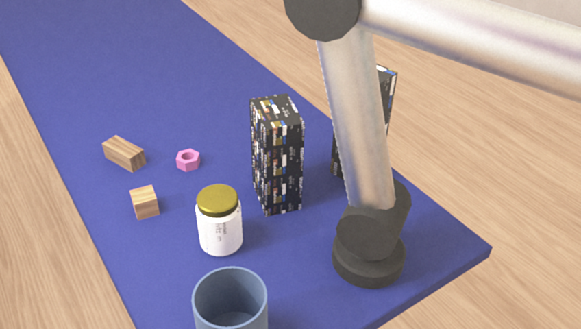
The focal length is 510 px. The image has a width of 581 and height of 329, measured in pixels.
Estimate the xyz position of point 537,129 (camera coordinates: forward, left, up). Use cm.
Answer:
(248.1, -119.2, 16.7)

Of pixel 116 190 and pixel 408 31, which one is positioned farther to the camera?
pixel 116 190

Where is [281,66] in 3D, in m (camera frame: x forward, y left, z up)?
(2.924, 0.053, 0.559)

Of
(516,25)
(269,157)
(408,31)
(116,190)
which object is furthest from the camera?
(116,190)

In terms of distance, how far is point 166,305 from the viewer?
72.9cm

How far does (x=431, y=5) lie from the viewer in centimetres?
49.5

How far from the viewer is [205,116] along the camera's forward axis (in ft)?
3.594

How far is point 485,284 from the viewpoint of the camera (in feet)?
5.798

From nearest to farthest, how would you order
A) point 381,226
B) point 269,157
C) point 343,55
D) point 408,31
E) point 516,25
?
point 516,25
point 408,31
point 343,55
point 381,226
point 269,157

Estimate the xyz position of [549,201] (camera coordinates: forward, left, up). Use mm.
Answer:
(2091, -1054, -152)

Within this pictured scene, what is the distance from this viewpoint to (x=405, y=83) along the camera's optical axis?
2.800 metres

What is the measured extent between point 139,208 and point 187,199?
3.45 inches

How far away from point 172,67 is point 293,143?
589 mm

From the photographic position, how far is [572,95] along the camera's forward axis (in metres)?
0.471

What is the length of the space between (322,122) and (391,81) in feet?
0.921

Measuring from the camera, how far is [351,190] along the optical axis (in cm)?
68.5

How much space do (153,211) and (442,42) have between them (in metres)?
0.555

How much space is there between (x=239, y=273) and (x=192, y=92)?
2.003ft

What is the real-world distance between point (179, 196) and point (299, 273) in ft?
0.873

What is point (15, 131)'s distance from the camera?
94.39 inches

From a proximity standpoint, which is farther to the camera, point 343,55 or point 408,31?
point 343,55

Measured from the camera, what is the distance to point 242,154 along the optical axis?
996 millimetres
